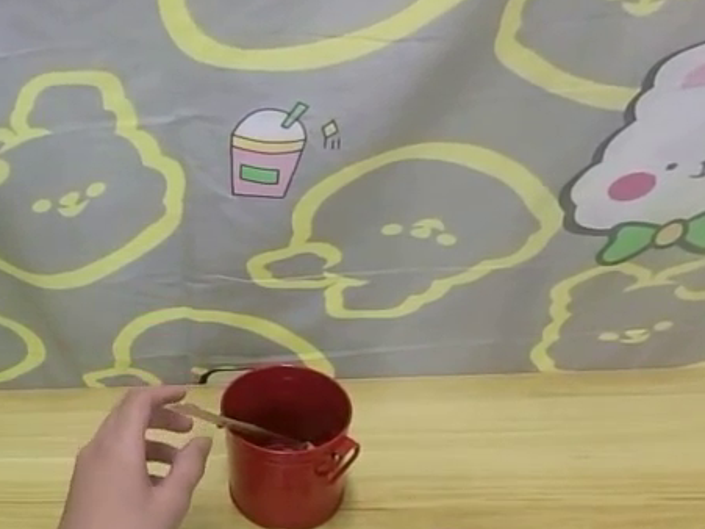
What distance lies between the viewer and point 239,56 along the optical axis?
20.23 inches

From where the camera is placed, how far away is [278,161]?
56.2cm

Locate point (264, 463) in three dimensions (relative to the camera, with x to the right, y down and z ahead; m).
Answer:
(-0.060, 0.161, 0.533)

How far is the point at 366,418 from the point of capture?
0.671 m

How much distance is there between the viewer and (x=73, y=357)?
653 millimetres

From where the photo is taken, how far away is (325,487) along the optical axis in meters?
0.560

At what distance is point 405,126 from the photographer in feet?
1.830

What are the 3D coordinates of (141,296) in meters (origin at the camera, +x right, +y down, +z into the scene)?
(-0.180, 0.030, 0.628)

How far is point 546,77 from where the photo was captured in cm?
56.2

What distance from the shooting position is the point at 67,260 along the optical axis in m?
0.579

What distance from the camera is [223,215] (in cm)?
58.9

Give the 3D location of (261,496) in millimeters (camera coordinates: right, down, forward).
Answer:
(-65, 196, 556)
